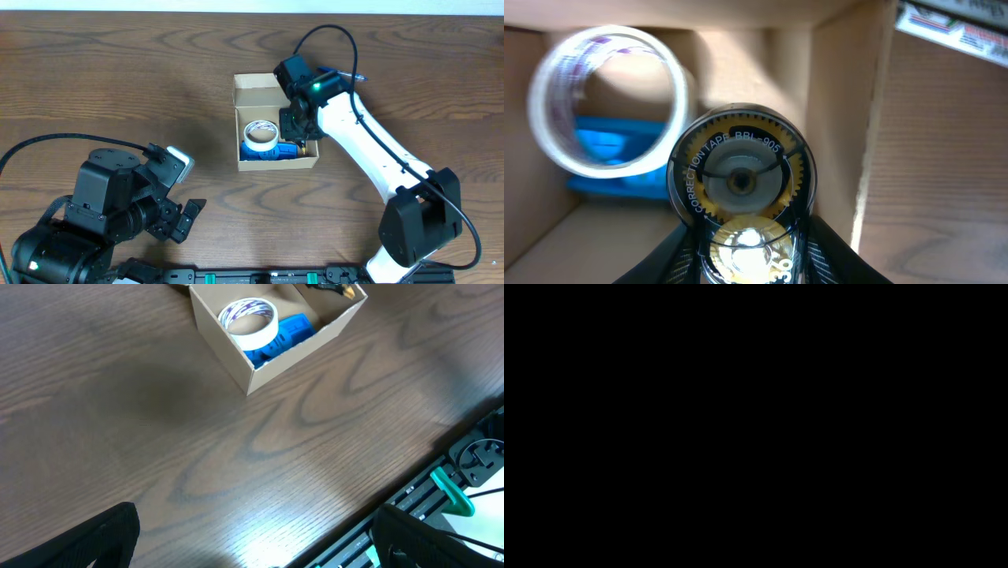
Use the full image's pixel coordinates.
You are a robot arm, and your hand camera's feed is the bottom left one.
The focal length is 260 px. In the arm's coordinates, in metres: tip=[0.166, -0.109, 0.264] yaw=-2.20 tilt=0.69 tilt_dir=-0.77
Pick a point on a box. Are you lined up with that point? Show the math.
Box: at (235, 359)
Where the gripper would land, going straight down: (232, 494)
Offset right in the image ~ -0.001 m
Offset up in the image ~ 0.170 m
Image right, in the arm's axes = (cos(yaw), sin(yaw)) = (cos(-2.20), sin(-2.20)) = (-0.589, -0.808)
Image up, in the arm's axes = (-sin(yaw), cos(yaw)) = (0.808, -0.589)
Move = offset right * image right + offset up * image up = -0.001 * (-0.589, -0.808) + 0.170 * (0.808, -0.589) = (0.138, -0.099) m
Goal = tip + move = (0.166, -0.109) + (0.138, -0.099) = (0.304, -0.208) m
Length of the move = sqrt(0.138**2 + (-0.099)**2) = 0.170 m
Lined up (within 0.02 m)? 0.170 >= 0.02, so no
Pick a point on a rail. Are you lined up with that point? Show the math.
Rail: at (455, 481)
Where the gripper would land, going straight down: (232, 494)
Offset right in the image ~ 0.336 m
Offset up in the image ~ 0.019 m
Image right, in the arm's axes = (cos(yaw), sin(yaw)) = (cos(-2.20), sin(-2.20)) = (-0.589, -0.808)
Image up, in the arm's axes = (-sin(yaw), cos(yaw)) = (0.808, -0.589)
Move = offset right * image right + offset up * image up = 0.336 * (-0.589, -0.808) + 0.019 * (0.808, -0.589) = (-0.183, -0.283) m
Goal = tip + move = (0.166, -0.109) + (-0.183, -0.283) = (-0.017, -0.392) m
Length of the move = sqrt((-0.183)**2 + (-0.283)**2) = 0.337 m
Lined up (within 0.02 m)? 0.337 >= 0.02, so no
